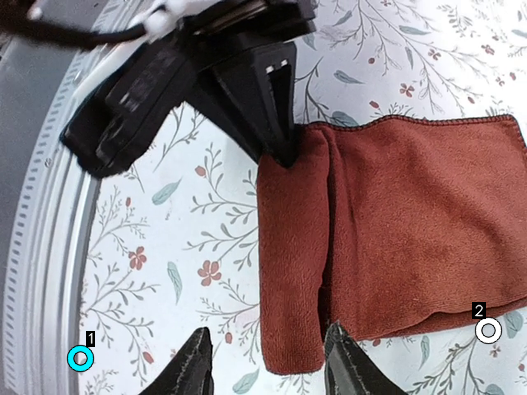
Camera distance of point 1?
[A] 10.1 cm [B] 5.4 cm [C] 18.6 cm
[C]
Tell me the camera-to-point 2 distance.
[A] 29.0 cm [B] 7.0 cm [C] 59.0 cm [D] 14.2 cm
[D]
